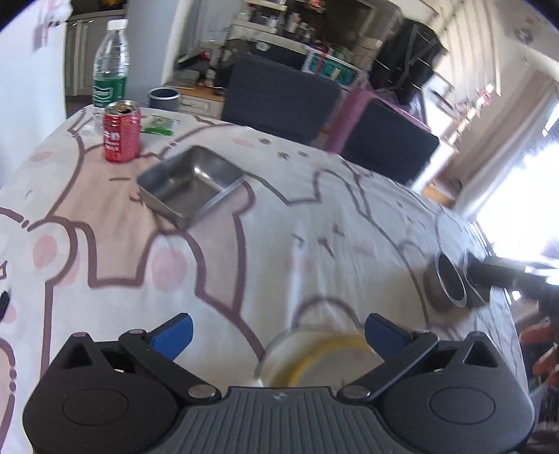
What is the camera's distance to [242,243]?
35.7cm

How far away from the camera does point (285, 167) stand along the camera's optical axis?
50.1cm

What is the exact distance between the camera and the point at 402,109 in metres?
1.693

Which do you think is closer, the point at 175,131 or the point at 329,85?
the point at 175,131

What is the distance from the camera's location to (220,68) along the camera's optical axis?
165.7cm

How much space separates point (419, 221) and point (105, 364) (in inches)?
26.38

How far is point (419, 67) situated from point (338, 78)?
657 mm

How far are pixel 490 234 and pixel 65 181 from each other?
11.353 ft

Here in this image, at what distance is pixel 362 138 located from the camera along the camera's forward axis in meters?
1.014

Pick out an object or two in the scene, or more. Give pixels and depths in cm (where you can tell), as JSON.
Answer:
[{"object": "red drink can", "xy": [122, 131], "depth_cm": 31.8}, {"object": "clear plastic water bottle", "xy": [108, 68]}]

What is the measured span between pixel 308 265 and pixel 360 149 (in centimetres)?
89.9

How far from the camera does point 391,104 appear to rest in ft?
5.388

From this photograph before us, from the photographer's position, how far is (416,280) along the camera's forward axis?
1.465 ft

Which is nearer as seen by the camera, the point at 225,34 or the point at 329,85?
the point at 329,85

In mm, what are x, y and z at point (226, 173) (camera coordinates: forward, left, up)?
(386, 81, 127)

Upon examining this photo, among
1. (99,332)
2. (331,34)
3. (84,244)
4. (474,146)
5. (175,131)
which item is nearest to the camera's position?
(99,332)

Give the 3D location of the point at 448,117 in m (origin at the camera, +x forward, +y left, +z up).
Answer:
(1.723, -1.515, 1.228)

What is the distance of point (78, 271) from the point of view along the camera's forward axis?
245 millimetres
